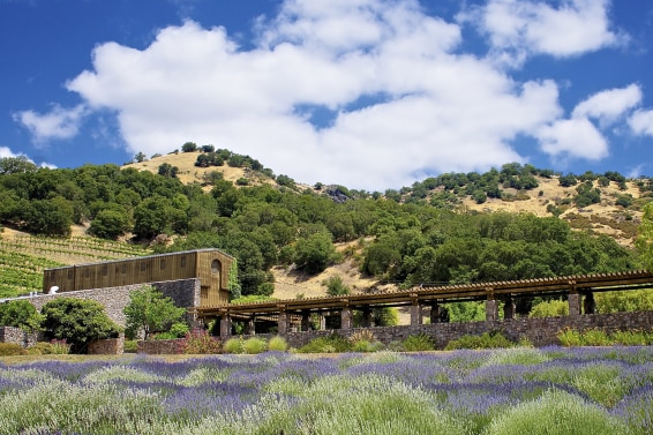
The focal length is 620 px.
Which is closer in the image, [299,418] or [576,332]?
[299,418]

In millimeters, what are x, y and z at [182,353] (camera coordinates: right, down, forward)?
(-5887, 5614, 25216)

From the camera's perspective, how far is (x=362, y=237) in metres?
78.3

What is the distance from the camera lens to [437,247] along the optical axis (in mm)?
58812

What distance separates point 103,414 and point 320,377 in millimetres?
3177

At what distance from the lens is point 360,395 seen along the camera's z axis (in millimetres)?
5243

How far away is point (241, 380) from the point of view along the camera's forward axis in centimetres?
863

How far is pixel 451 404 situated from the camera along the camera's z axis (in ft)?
17.4

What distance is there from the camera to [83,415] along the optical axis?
546cm

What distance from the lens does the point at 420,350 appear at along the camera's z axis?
2092 centimetres

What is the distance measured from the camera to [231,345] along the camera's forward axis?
24593 mm

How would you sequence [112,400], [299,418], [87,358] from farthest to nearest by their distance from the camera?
[87,358] → [112,400] → [299,418]

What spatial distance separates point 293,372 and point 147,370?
287 cm

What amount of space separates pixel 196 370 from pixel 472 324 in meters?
14.0

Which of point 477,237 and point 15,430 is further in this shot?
point 477,237

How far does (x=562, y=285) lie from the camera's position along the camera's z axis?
21.5 metres

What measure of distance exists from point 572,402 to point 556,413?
0.41 metres

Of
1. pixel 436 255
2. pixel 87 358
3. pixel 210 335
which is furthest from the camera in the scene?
pixel 436 255

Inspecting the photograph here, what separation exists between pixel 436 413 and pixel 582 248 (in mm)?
52485

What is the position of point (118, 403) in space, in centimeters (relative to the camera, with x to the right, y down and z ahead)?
(-197, 177, 580)

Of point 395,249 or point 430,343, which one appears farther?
point 395,249

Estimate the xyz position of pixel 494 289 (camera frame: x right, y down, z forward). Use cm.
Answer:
(628, 270, 2297)

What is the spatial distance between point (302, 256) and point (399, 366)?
5937 centimetres
